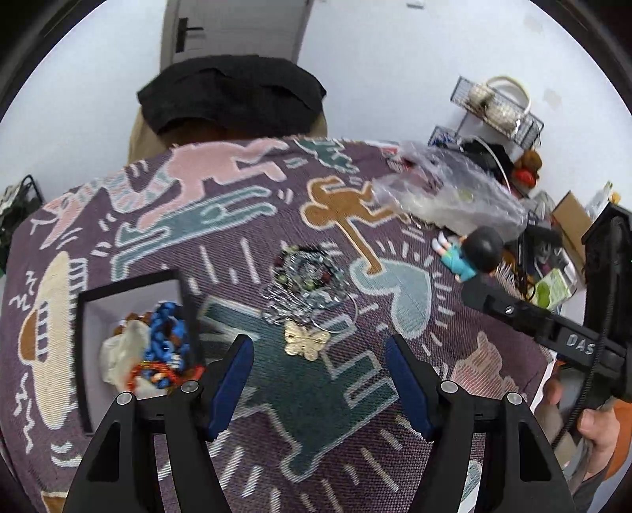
[INFO] the spot at pixel (407, 451) depth from viewpoint: 168 mm
[INFO] camera range to the spot at pixel (381, 339): 232 mm
[INFO] the spot at pixel (369, 160) compared to the spot at pixel (315, 125), nearer: The spot at pixel (369, 160)
[INFO] depth of the spot at pixel (347, 104): 1012 mm
[INFO] the spot at pixel (341, 302) range from camera: 248 mm
[INFO] estimated depth of the spot at pixel (255, 316): 218 mm
[INFO] measured distance the spot at pixel (369, 160) to the spot at pixel (381, 339): 370 mm
